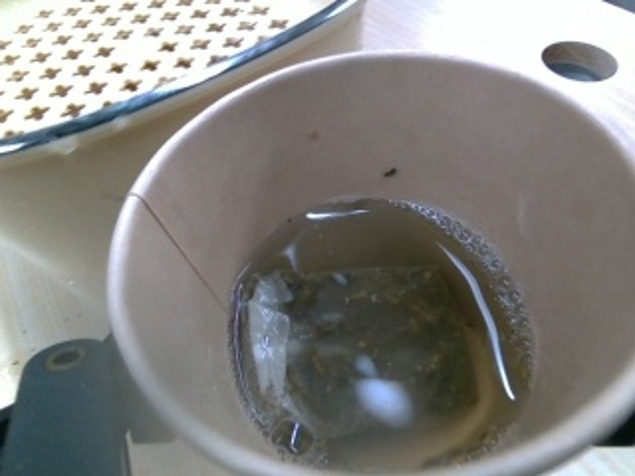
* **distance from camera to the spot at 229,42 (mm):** 150
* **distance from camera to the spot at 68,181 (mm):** 93
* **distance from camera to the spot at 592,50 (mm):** 308
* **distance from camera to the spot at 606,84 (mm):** 281
